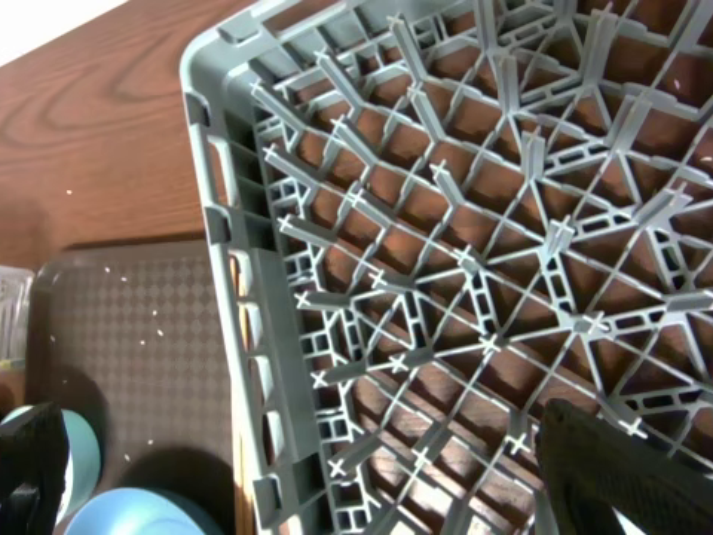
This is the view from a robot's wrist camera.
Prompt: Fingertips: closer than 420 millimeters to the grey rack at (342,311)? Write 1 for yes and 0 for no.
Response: 1

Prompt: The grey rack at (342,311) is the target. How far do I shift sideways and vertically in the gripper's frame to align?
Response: 27 millimeters to the right and 119 millimeters down

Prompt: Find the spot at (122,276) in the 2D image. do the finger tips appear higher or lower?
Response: lower

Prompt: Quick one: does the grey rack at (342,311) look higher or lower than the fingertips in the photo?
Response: higher

